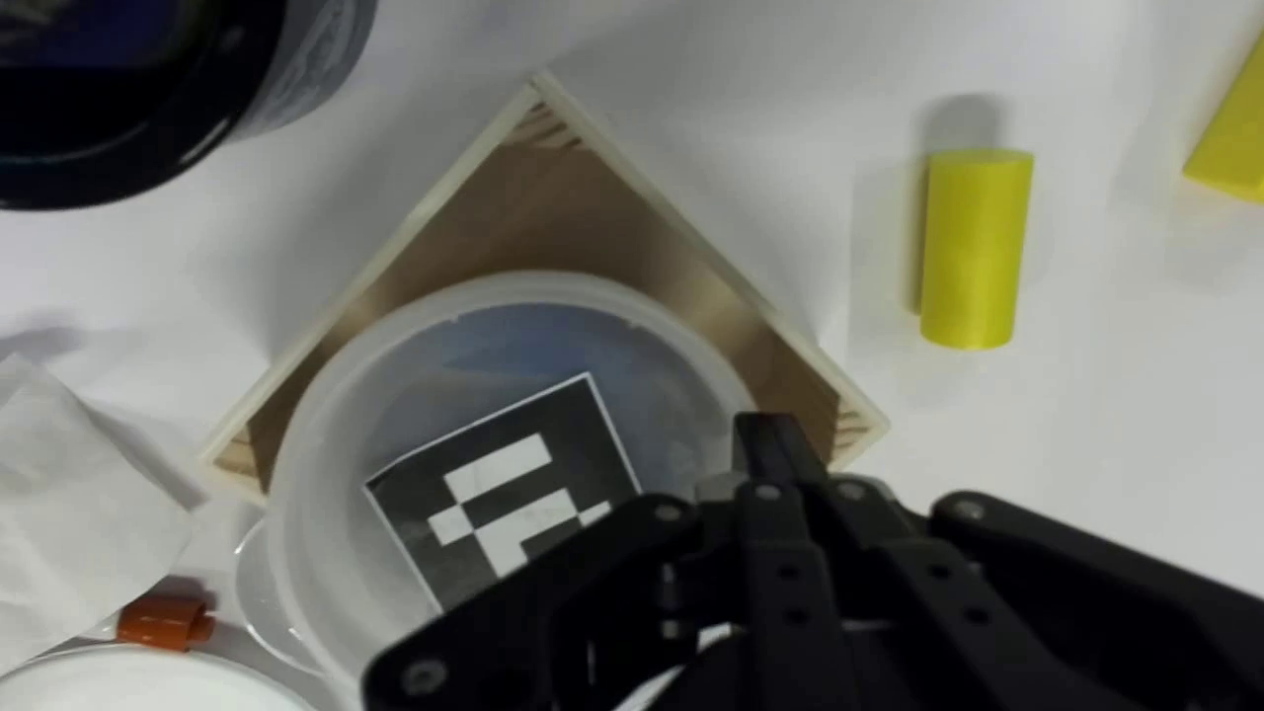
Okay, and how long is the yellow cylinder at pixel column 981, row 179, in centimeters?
about 6 cm
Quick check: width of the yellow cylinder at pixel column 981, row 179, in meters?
about 0.03 m
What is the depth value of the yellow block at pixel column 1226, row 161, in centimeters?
about 23 cm
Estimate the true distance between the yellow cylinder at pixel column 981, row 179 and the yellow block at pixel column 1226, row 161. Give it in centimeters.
about 9 cm
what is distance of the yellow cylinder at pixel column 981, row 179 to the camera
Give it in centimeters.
about 22 cm
